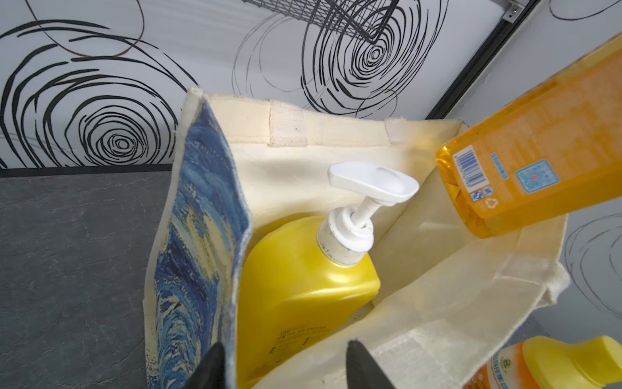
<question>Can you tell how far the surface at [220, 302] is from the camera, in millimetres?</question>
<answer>92 mm</answer>
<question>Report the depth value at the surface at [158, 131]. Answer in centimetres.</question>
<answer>44.8 cm</answer>
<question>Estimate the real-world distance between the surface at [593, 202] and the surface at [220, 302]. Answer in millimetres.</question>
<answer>236 mm</answer>
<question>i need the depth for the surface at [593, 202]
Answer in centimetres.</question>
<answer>19.0 cm</answer>
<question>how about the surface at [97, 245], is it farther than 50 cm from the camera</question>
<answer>no</answer>
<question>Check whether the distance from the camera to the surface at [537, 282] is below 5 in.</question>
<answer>no</answer>
